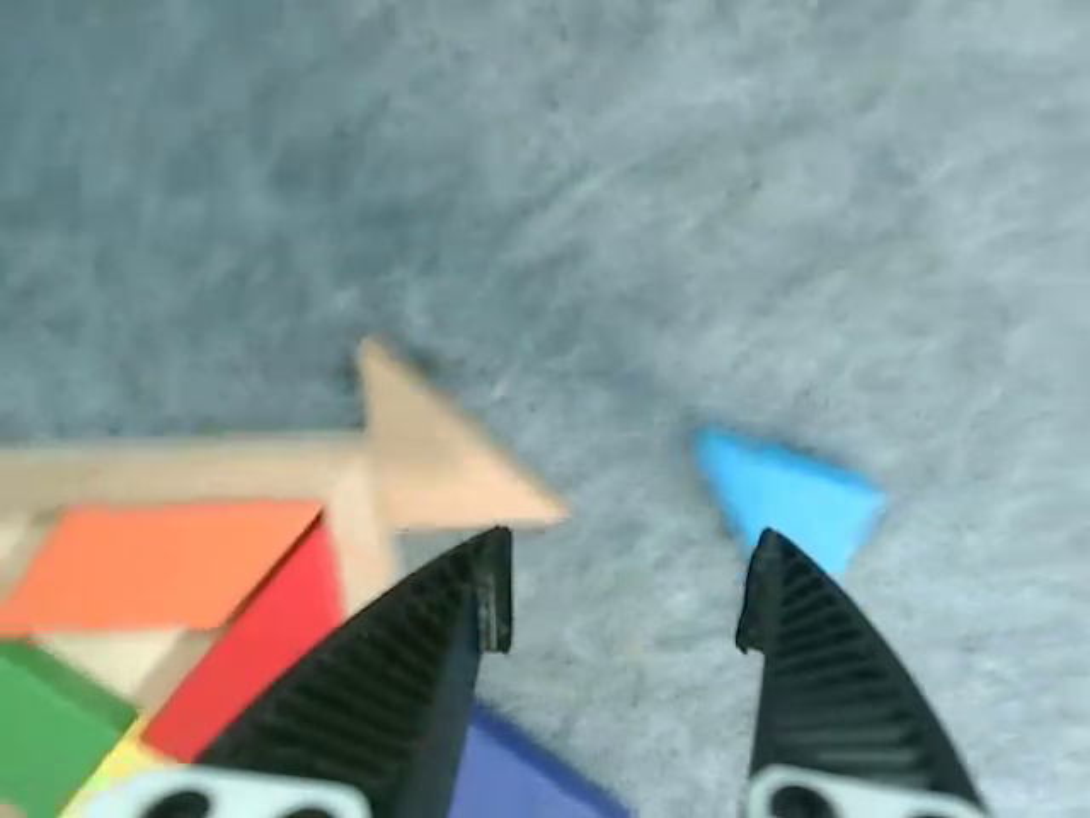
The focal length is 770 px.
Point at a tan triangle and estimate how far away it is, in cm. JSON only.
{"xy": [445, 476], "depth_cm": 13.7}
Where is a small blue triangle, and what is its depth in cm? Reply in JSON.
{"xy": [823, 506], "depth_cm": 13.8}
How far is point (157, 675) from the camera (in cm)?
16.4
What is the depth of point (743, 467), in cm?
13.6
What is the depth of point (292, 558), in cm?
14.3
